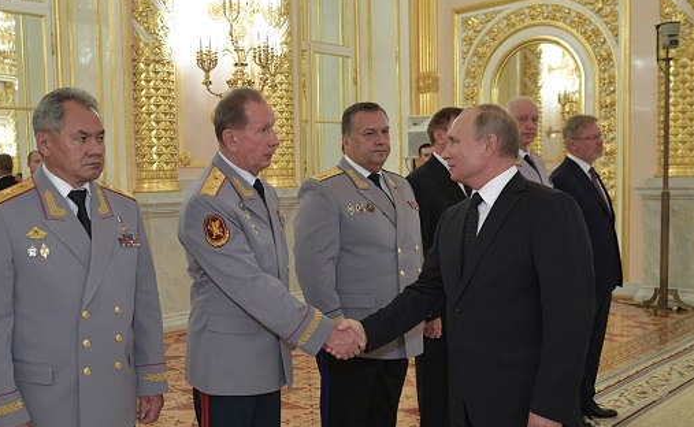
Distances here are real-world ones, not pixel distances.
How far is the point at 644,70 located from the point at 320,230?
609 cm

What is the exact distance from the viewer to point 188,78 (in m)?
6.81

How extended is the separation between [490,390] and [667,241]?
5.58 metres

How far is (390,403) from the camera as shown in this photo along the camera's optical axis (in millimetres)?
2725

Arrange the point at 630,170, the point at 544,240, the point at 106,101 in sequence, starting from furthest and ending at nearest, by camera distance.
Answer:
the point at 630,170 > the point at 106,101 > the point at 544,240

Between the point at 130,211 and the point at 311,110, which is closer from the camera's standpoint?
the point at 130,211

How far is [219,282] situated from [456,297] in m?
0.70

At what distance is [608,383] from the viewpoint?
15.4 feet

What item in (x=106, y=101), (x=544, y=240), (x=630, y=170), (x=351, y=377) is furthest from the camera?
(x=630, y=170)

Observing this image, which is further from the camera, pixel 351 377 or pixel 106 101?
pixel 106 101

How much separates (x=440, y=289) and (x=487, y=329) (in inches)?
18.2

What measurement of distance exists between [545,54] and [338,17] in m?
2.44

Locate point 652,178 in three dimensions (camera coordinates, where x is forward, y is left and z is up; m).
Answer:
(7.57, -3.11, 0.36)

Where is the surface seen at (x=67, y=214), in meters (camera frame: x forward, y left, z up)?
(1.93, 0.72, 0.00)

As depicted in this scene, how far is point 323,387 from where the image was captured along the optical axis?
272cm

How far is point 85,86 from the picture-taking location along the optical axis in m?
6.20

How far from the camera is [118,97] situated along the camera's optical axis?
6288 mm

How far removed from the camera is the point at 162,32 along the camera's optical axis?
6494 mm

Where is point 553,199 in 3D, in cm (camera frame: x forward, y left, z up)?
(200, -56, 4)

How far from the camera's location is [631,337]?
6043 mm

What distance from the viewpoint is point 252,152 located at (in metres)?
2.32

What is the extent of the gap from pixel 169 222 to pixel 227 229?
4370mm
